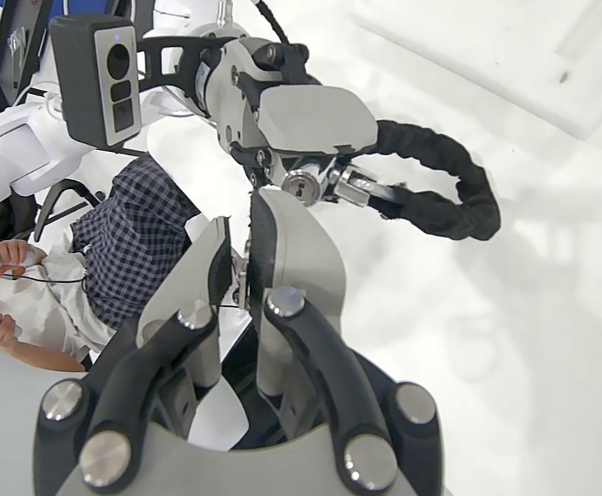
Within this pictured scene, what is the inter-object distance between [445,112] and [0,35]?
1281 millimetres

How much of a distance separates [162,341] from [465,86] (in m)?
0.44

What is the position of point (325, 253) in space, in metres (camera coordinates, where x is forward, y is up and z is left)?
(0.101, -0.001, -0.006)

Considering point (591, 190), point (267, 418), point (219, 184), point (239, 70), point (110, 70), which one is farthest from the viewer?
point (267, 418)

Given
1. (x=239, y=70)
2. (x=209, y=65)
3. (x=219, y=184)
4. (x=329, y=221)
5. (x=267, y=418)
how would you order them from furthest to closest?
1. (x=267, y=418)
2. (x=219, y=184)
3. (x=329, y=221)
4. (x=209, y=65)
5. (x=239, y=70)

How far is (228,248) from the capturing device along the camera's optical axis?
0.366 feet

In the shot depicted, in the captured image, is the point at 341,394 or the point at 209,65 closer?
the point at 341,394

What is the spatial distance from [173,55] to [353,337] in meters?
0.40

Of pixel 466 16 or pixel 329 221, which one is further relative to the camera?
pixel 329 221

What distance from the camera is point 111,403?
0.06 metres

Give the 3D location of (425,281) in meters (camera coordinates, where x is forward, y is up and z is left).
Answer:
(0.443, -0.038, -0.146)

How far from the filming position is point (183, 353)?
79mm

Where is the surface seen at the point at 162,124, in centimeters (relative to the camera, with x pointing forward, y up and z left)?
(68.2, 25.8, 29.1)

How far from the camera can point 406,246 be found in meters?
0.45

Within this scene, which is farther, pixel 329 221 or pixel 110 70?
pixel 329 221

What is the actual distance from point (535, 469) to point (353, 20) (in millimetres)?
556

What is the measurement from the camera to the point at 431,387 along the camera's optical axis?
446 millimetres

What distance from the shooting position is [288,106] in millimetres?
163

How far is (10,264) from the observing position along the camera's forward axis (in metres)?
0.83

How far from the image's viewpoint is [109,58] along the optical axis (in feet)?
0.53

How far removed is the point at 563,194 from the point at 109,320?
0.90 metres

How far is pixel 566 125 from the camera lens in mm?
337

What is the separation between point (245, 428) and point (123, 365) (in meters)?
0.57
